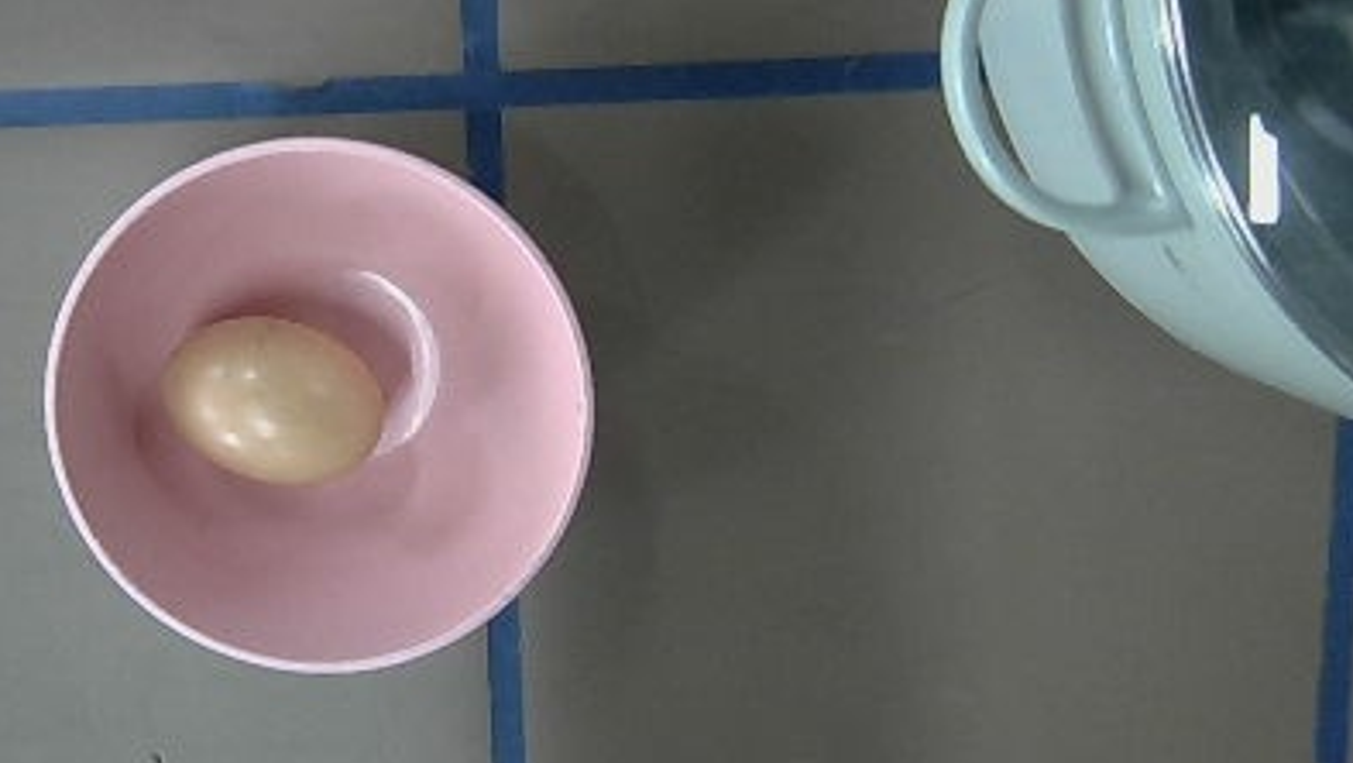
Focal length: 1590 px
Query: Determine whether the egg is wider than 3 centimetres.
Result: Yes
